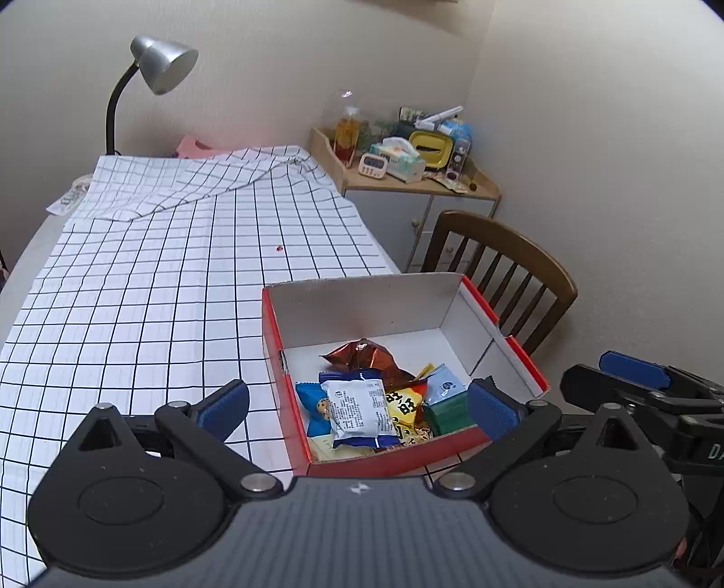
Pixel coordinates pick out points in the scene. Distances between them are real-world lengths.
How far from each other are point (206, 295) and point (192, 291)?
0.025 m

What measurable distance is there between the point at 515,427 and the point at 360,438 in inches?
9.57

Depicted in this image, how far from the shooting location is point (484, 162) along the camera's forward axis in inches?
45.42

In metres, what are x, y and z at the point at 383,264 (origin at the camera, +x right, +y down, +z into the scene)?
(0.048, -0.071, 0.652)

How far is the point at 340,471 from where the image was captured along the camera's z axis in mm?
261

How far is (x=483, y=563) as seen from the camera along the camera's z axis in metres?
0.038

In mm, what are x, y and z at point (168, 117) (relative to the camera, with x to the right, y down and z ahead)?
(-593, -573, 817)

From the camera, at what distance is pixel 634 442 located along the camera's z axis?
0.199 ft

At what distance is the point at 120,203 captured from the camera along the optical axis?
0.637m

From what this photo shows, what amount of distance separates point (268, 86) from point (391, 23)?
1.570 feet

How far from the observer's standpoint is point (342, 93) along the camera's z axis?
36.16 inches

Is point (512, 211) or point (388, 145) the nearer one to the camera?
point (388, 145)

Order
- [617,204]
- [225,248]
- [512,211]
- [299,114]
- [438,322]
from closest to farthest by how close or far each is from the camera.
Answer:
[438,322] < [225,248] < [617,204] < [299,114] < [512,211]

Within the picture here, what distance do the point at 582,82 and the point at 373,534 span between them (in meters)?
1.177

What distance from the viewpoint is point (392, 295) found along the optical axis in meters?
0.455

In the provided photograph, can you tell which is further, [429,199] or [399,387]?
[429,199]

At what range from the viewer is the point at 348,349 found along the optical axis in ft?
1.359

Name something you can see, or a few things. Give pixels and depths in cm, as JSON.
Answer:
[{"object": "grid-patterned tablecloth", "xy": [159, 294], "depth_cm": 47.0}, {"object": "yellow packet", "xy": [403, 407], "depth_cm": 33.8}, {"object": "copper foil bag", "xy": [367, 358], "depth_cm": 40.1}, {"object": "green packet", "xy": [448, 414], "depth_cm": 34.4}, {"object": "white-and-blue packet", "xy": [358, 414], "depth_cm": 30.8}, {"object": "red box", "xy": [525, 358], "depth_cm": 36.9}]
